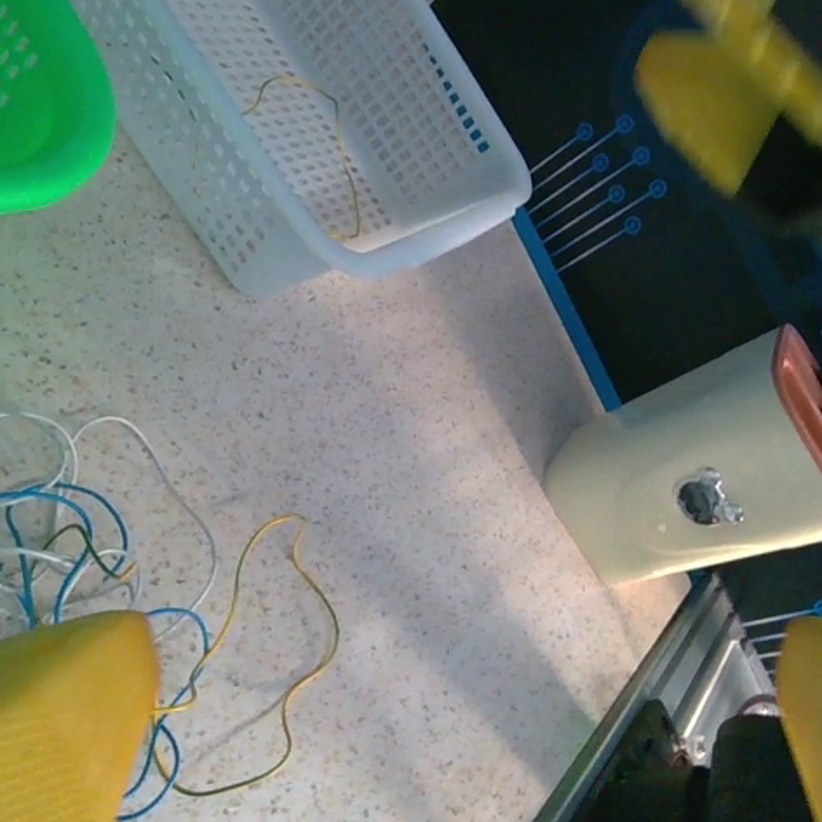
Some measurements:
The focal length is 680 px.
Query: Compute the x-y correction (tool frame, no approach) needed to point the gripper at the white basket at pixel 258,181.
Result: Left by 100 millimeters / up by 20 millimeters.
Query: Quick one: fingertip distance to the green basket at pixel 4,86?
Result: 311 millimeters.
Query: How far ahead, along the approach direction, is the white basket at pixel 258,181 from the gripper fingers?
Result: 267 millimeters.
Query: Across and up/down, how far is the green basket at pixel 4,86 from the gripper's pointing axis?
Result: Left by 192 millimeters / up by 64 millimeters.
